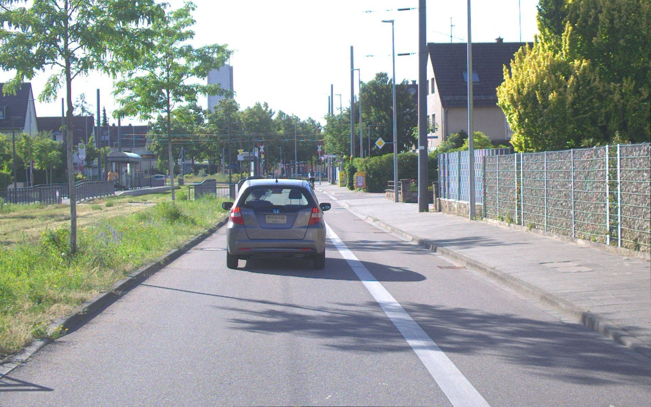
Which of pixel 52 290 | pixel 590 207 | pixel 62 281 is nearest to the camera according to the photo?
pixel 52 290

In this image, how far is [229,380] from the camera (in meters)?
9.28

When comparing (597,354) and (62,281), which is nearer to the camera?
(597,354)

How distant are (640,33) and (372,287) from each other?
629 inches

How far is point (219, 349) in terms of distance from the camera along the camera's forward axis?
10.7m

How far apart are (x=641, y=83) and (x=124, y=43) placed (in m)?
16.4

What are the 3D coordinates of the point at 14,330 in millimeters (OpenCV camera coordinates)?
(-2814, 1183, 10590)

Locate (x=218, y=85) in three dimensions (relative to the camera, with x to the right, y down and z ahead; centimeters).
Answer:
(-310, -335, 3448)

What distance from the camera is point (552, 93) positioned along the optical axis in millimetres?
30530

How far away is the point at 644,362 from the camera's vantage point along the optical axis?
10226 millimetres

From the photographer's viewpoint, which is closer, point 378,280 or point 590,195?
point 378,280

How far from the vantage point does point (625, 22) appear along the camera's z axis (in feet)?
97.6

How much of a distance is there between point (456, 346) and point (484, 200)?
918 inches

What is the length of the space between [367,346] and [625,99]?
21136 mm

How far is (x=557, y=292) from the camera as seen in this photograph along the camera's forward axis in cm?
1500

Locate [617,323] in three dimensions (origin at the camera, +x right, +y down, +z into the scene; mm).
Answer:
(3042, 1269, 12022)

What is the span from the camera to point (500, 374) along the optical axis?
949 cm

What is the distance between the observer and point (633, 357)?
34.4 feet

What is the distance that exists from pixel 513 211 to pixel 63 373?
22819 mm

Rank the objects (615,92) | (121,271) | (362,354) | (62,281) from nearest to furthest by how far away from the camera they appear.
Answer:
(362,354), (62,281), (121,271), (615,92)

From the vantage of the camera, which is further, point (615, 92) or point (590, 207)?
point (615, 92)

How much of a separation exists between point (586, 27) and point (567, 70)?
1230mm

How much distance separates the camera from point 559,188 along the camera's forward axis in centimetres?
2560
